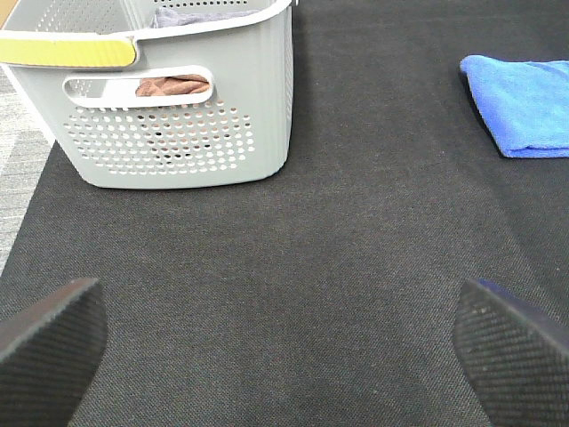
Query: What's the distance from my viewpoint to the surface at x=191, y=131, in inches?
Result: Estimated at 15.4 in.
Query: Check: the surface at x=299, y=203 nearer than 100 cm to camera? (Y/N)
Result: Y
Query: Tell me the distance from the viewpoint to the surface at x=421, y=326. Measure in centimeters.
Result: About 35.4 cm.
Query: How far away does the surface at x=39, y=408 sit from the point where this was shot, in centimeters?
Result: Its depth is about 8.8 cm.
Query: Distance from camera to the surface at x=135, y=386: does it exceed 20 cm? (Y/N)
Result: Y
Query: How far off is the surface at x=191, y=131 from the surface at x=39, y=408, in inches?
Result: roughly 12.6 in
